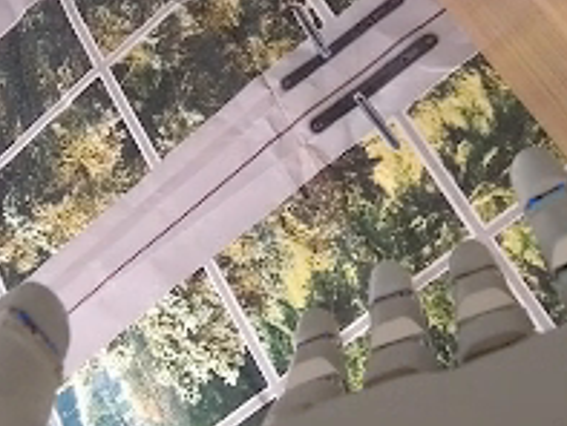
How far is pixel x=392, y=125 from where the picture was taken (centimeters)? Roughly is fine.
53 cm
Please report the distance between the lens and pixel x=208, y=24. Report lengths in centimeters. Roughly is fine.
60 cm
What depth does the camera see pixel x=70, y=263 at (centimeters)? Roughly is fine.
60 cm
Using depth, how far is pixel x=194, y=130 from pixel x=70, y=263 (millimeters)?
166 mm
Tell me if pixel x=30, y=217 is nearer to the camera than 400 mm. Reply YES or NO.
NO
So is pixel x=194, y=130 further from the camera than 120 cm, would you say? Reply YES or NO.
NO
